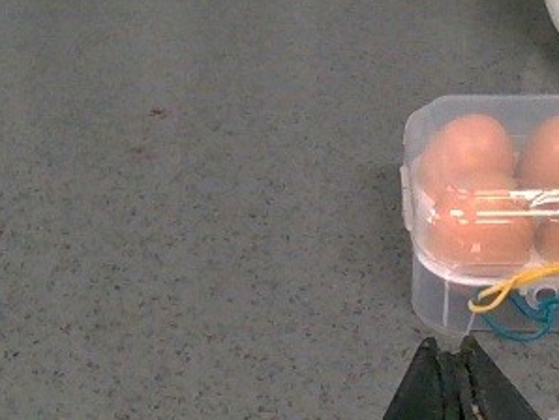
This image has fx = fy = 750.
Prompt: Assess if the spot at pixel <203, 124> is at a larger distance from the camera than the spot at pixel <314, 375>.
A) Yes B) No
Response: A) Yes

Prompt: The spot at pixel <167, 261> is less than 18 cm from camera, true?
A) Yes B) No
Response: B) No

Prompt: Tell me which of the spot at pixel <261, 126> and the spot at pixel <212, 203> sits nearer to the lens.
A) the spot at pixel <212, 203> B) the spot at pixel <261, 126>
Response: A) the spot at pixel <212, 203>

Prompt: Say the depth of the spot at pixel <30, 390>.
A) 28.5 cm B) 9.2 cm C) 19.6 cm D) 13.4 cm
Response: A) 28.5 cm

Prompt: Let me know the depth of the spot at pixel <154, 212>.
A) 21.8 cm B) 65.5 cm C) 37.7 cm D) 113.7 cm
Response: C) 37.7 cm

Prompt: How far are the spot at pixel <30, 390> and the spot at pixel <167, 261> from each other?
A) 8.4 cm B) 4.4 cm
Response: A) 8.4 cm

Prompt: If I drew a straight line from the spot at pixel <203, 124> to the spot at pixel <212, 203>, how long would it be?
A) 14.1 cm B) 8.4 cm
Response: B) 8.4 cm

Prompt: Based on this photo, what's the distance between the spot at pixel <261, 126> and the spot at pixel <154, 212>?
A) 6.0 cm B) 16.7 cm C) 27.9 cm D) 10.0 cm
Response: D) 10.0 cm

